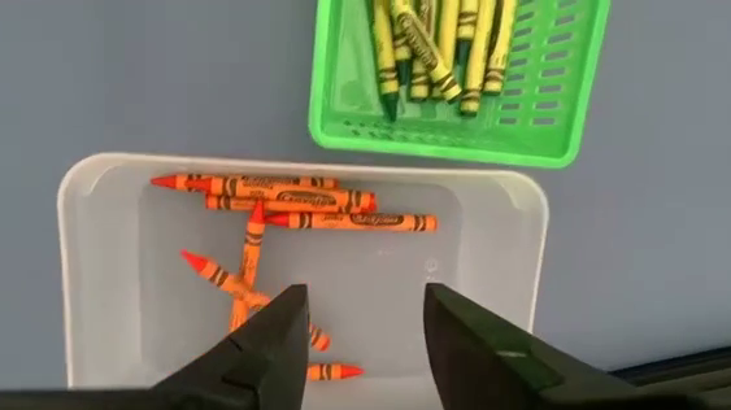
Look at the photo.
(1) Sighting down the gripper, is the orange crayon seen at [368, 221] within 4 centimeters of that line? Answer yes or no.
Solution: yes
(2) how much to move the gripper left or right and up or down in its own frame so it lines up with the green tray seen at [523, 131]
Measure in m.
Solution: 0.078 meters right, then 0.031 meters up
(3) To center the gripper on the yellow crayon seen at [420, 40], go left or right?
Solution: right
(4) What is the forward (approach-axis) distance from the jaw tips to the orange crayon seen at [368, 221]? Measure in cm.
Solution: 10.7 centimeters
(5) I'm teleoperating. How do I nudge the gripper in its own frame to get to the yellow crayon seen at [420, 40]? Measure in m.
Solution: 0.031 meters right, then 0.070 meters up, then 0.119 meters forward
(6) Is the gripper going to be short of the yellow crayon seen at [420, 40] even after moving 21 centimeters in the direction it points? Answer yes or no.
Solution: no
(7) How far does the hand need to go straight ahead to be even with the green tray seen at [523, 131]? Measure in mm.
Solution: 100 millimeters
